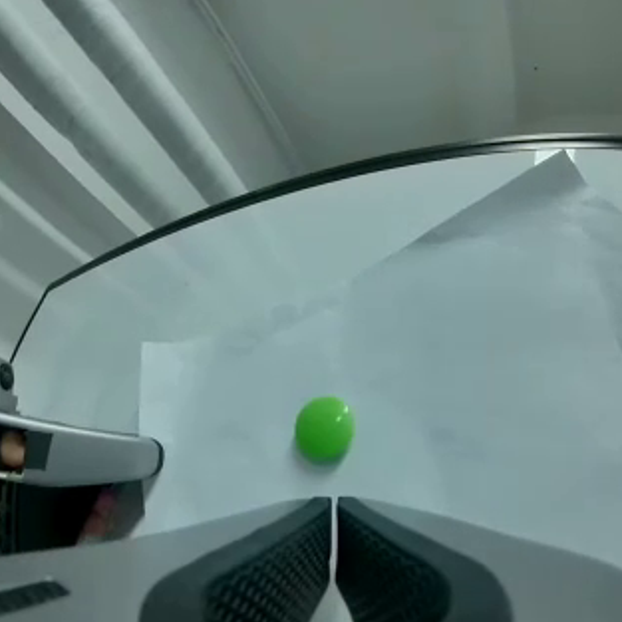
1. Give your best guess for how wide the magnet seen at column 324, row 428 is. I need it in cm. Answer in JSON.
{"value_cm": 2.8}
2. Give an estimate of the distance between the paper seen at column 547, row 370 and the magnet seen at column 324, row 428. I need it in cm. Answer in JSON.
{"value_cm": 10.4}
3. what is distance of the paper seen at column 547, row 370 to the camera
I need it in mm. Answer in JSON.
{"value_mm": 117}
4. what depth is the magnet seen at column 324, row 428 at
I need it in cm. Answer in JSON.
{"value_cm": 13.5}
